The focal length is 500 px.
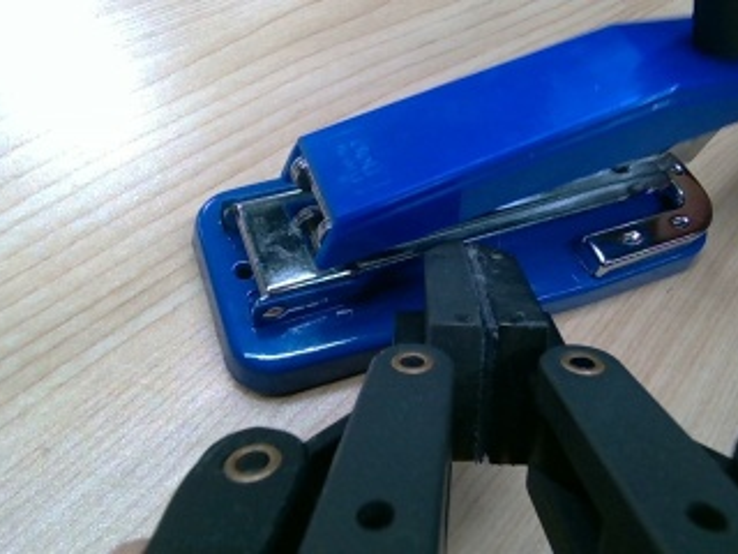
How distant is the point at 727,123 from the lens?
103mm

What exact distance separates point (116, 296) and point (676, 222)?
0.456 ft

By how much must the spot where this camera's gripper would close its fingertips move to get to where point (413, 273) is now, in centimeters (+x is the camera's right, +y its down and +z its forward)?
(-1.1, -0.3, -0.6)

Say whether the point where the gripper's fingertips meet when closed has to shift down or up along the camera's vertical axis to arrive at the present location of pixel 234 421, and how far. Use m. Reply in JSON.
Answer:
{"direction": "down", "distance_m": 0.027}

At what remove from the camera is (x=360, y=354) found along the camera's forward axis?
0.343 feet

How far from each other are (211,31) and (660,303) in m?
0.165

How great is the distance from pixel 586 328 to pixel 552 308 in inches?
0.50

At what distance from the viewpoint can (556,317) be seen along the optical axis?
0.406ft

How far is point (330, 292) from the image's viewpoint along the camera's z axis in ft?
0.338

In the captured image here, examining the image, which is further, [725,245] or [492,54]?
[492,54]

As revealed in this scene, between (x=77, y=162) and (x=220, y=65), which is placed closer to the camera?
(x=77, y=162)

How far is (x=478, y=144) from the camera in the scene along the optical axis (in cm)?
9.0

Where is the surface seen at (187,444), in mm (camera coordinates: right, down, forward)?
(-35, 33, 101)

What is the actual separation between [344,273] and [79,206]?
73mm

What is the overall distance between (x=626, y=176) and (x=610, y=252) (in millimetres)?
22

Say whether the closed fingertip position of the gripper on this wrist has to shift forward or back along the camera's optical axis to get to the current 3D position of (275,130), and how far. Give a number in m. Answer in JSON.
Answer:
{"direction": "forward", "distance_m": 0.040}

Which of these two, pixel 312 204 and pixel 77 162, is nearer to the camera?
pixel 312 204

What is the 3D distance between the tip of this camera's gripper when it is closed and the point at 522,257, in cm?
2.1

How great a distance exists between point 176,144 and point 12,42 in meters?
0.063

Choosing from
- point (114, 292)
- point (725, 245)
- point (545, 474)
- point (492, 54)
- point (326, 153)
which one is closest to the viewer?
point (545, 474)

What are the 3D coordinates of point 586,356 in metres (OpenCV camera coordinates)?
(0.028, 0.010, 0.061)

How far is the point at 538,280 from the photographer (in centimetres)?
11.7

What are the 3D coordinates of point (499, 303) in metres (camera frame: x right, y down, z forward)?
(0.019, 0.004, 0.071)

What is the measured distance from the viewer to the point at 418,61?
6.93 inches

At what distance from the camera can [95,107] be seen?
14.7 centimetres

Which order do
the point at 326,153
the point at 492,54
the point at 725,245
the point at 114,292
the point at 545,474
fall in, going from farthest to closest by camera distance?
the point at 492,54, the point at 725,245, the point at 114,292, the point at 326,153, the point at 545,474

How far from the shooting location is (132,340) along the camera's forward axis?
0.364 ft
